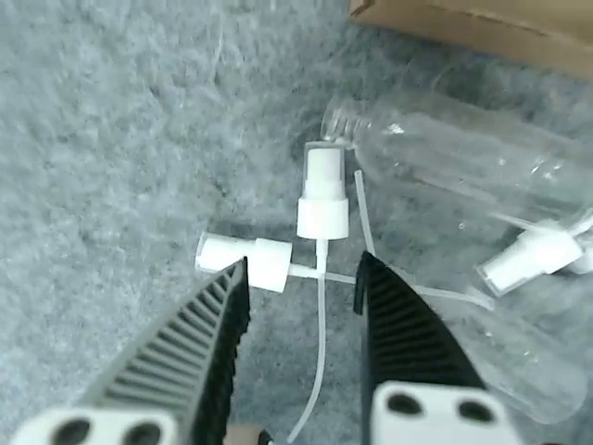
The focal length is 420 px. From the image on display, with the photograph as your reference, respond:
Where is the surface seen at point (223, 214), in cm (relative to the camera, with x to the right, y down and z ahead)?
(-3.5, -0.6, 20.1)

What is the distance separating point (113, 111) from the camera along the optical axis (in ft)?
0.613

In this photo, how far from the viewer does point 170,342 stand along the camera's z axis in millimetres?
96

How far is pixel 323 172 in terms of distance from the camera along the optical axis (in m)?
0.176

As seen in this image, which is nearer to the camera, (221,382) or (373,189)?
(221,382)

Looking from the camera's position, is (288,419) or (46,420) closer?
(46,420)

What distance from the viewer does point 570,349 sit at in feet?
0.695

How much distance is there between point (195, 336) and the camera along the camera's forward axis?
0.098m

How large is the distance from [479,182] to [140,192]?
0.155 meters

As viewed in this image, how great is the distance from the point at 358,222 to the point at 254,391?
10.5 cm

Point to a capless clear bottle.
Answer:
(454, 158)

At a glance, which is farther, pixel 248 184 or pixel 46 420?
pixel 248 184

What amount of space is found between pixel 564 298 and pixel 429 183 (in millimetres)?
90

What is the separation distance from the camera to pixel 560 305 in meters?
0.204

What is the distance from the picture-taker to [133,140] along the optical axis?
7.55 inches

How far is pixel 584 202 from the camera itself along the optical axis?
7.42 inches

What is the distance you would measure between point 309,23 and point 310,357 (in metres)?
0.159

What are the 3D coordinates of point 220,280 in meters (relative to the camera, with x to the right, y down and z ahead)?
(-0.022, 0.016, 0.122)
